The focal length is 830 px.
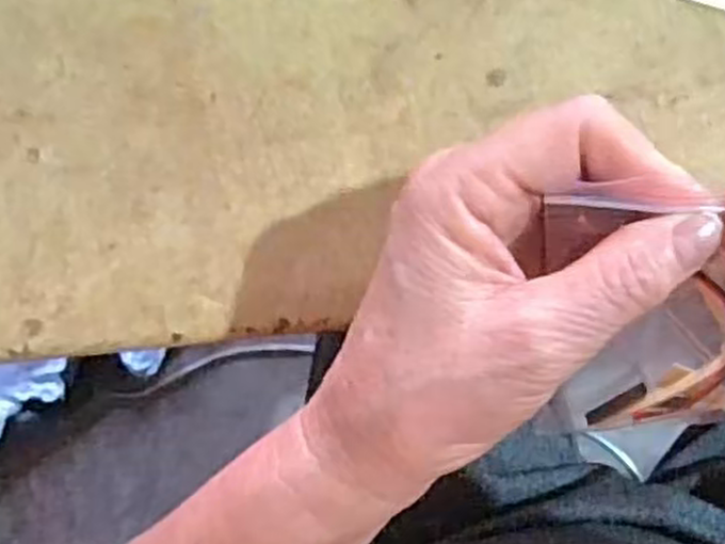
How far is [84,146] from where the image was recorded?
30.7 centimetres

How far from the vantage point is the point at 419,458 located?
0.710ft

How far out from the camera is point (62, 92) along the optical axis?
31.0 centimetres

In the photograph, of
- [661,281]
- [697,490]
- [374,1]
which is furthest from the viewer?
[697,490]

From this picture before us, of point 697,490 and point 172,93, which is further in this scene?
point 697,490

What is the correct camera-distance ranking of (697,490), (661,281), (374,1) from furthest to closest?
(697,490)
(374,1)
(661,281)

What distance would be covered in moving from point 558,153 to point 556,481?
0.985 ft

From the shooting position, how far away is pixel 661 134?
0.279 meters

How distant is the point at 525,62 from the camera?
289 millimetres

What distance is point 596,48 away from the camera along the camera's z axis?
0.286 metres

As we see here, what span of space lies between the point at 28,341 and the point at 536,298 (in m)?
0.178

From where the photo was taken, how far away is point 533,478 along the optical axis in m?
0.462

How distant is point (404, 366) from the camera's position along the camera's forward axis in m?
0.213

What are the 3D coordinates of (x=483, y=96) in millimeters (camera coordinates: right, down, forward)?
(43, -60, 291)

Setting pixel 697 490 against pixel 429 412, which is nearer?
pixel 429 412

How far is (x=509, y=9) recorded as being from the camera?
0.291 m

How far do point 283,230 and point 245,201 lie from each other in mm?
16

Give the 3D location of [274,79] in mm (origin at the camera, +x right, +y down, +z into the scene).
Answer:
(-25, -63, 301)

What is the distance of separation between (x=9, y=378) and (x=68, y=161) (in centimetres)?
85.2

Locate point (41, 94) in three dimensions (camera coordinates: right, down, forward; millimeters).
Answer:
(-97, -55, 310)

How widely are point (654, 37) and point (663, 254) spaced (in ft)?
0.380

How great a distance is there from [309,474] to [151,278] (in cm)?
9.9
